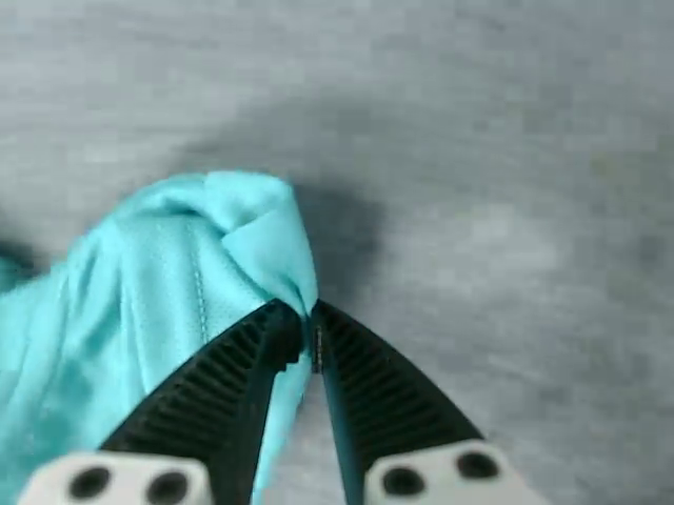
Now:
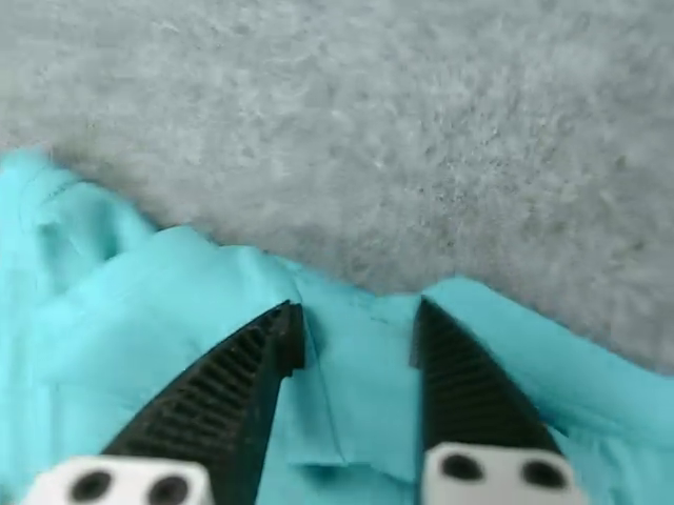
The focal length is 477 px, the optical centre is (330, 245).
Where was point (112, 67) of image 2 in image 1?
out of view
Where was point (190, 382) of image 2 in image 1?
on the gripper
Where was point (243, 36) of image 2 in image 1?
out of view
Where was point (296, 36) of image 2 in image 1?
out of view
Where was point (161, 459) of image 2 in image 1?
on the gripper
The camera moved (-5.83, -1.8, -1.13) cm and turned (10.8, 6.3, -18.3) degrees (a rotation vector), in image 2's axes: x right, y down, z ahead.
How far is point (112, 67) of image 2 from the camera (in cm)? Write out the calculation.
Match in image 1: out of view, so can't triangulate
Depth by eye ≈ 14.7 cm
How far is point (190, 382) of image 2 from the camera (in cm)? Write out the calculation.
Match in image 1: it moves with the camera, so can't triangulate
Depth by eye ≈ 9.8 cm
